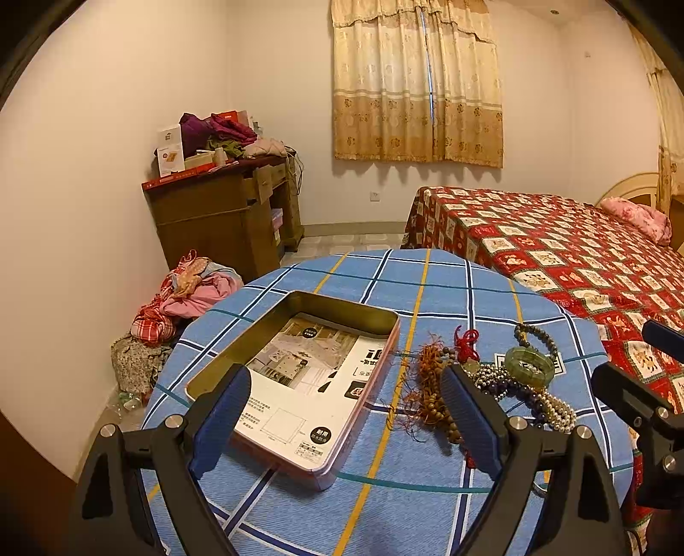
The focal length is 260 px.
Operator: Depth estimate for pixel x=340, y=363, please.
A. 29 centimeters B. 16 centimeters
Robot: A
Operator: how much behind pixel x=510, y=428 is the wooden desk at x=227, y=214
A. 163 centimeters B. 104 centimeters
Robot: B
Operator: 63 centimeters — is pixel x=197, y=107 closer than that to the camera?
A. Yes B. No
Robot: B
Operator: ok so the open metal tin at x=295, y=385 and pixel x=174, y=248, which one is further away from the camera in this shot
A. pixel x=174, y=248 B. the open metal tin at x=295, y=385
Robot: A
